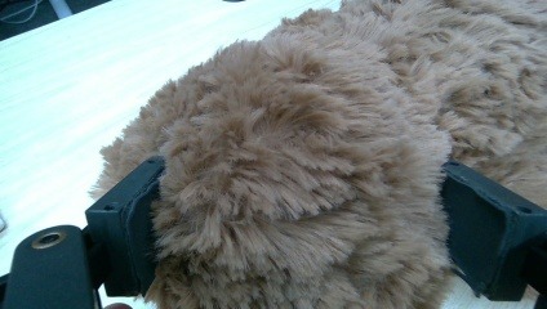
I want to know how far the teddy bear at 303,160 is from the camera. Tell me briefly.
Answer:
0.07 meters from the camera.
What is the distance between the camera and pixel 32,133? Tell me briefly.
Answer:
Pixel 32,133 sits about 0.22 meters away.
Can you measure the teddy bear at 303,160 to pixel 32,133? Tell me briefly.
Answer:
0.25 meters or so.
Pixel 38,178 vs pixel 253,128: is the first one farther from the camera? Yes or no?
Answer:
Yes
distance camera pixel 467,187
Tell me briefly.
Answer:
Approximately 0.07 meters.
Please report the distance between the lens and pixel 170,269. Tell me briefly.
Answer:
Somewhere near 0.07 meters.
